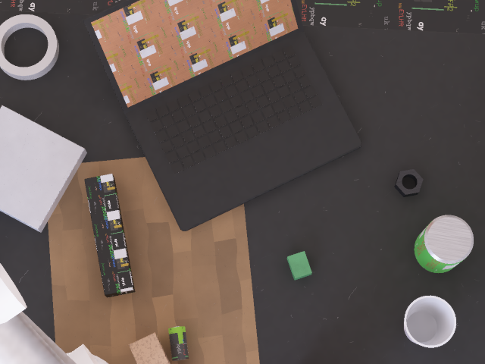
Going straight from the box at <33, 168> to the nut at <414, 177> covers 2.0 feet.
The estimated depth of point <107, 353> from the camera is 6.0 feet.
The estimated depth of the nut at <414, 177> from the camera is 6.1 feet.
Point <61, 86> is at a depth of 6.3 feet.
